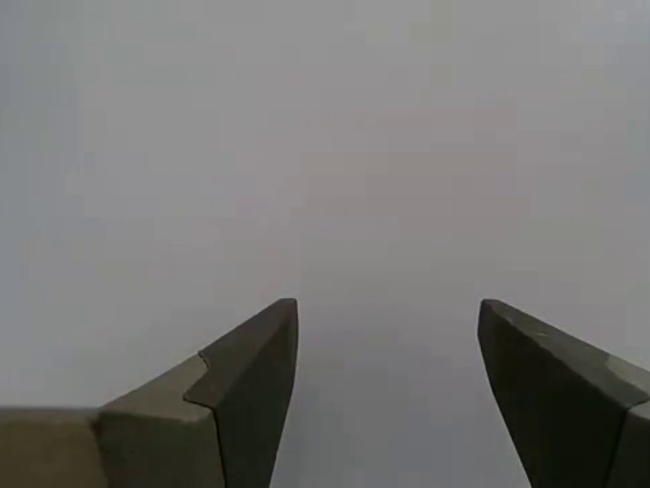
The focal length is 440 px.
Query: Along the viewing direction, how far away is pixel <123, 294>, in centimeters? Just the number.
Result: 12.5
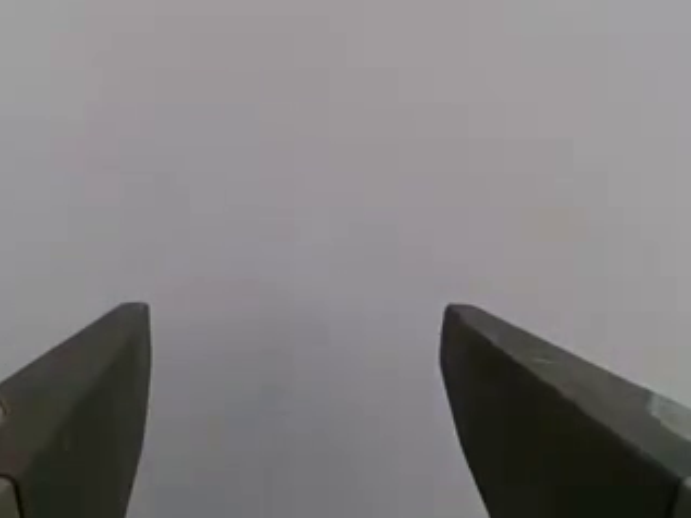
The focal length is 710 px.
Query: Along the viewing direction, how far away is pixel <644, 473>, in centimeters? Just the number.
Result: 6.8
